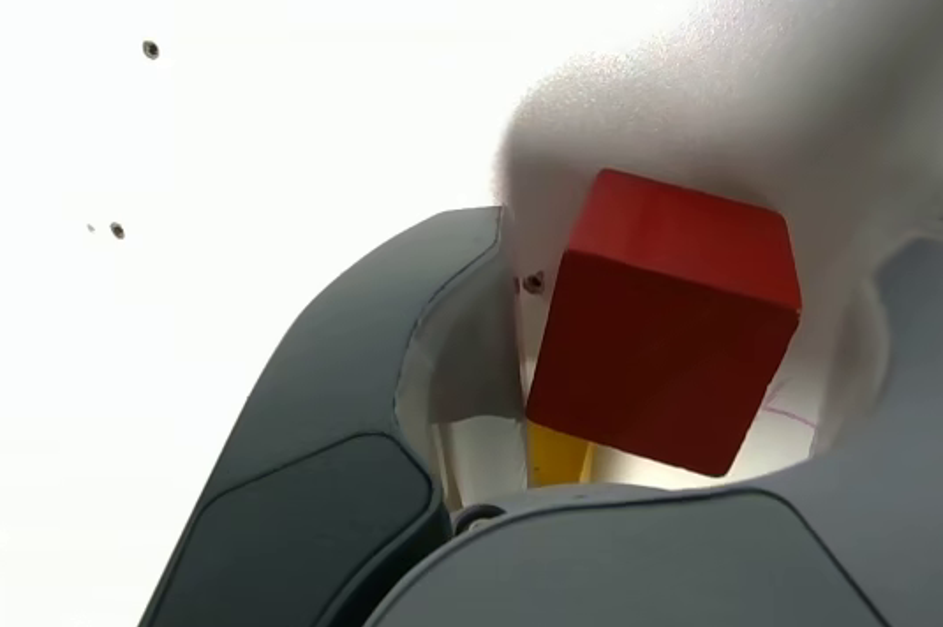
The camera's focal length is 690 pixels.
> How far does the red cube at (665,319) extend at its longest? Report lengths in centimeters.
~5.4 cm
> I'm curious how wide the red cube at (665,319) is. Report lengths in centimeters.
~3.8 cm
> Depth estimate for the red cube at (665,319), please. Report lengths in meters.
~0.112 m
